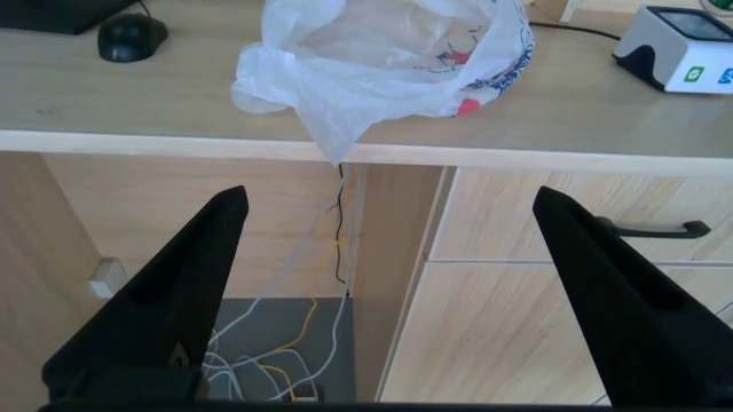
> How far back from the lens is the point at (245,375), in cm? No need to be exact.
about 102 cm
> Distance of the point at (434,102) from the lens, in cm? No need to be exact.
about 26 cm
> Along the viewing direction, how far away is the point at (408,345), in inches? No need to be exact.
about 20 in
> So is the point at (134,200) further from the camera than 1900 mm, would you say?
no
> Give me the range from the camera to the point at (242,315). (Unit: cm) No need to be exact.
about 113 cm
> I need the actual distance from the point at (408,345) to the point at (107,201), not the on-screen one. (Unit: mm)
about 791 mm
